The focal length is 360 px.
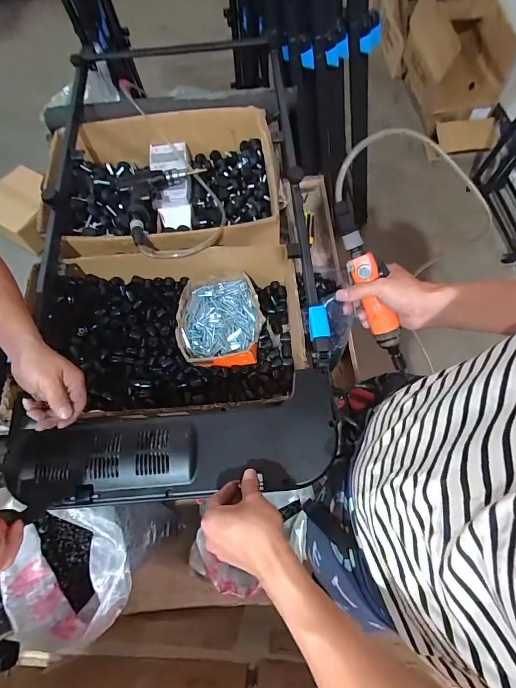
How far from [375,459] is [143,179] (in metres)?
0.773

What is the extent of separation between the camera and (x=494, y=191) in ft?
6.597

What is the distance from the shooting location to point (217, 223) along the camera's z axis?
2.754 feet

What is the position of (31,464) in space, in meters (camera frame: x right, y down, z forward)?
(-0.320, 0.171, 0.514)

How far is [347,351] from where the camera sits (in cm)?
93.0

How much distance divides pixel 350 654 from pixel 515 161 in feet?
7.548

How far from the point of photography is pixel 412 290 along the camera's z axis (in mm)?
473

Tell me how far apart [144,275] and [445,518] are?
0.692 meters

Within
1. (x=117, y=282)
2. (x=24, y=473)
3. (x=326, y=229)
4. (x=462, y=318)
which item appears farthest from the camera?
(x=326, y=229)

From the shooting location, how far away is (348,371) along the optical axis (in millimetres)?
928

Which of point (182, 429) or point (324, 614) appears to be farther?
point (182, 429)

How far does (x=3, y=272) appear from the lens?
55.6 centimetres

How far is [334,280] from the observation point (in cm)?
91.4

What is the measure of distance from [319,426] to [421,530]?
9.50 inches

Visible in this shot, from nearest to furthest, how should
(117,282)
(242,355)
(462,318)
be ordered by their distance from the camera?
(462,318)
(242,355)
(117,282)

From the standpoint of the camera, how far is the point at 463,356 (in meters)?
1.032

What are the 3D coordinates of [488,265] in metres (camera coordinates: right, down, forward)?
(1.142, -0.387, 1.804)

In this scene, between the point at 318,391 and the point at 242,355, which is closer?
the point at 318,391

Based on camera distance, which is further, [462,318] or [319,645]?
[462,318]

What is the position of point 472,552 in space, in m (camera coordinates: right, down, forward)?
(0.136, 0.133, 0.232)

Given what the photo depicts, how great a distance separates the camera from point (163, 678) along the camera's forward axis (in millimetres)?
601

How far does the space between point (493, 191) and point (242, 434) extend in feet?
7.271

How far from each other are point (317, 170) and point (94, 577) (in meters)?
1.630
